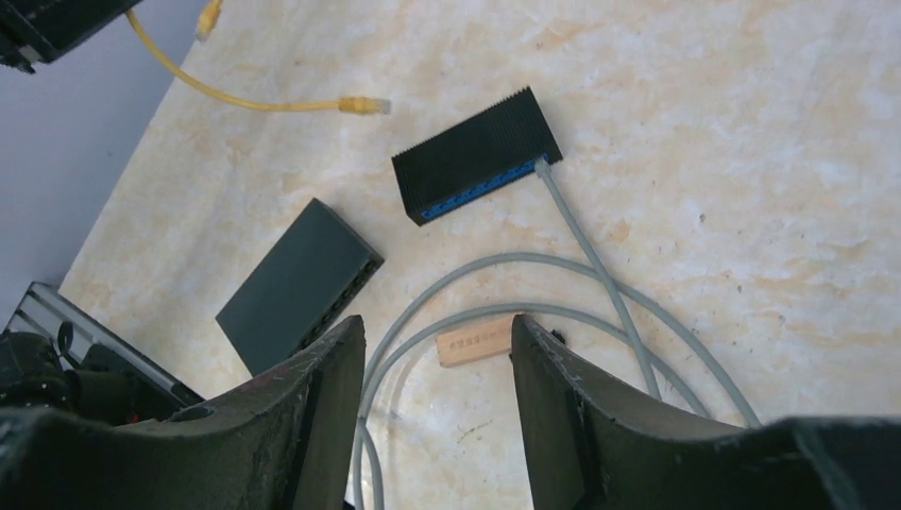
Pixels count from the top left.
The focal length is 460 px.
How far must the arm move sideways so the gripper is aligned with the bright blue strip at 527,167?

right 6.9 cm

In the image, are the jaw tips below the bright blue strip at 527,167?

yes

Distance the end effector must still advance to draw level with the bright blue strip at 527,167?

22.5 cm

